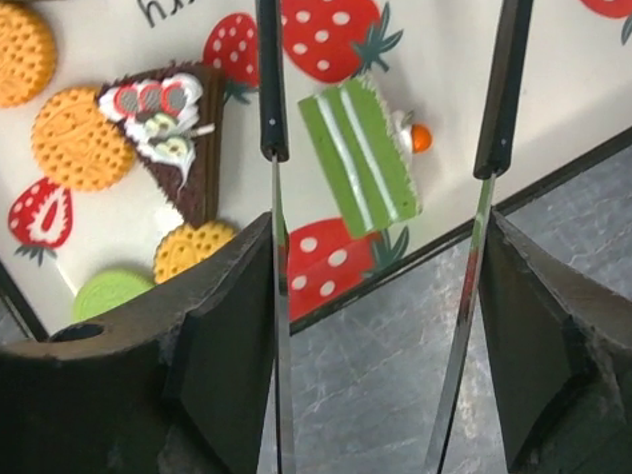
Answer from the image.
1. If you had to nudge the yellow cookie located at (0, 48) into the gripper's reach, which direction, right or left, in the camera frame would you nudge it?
right
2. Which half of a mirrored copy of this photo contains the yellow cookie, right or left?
right
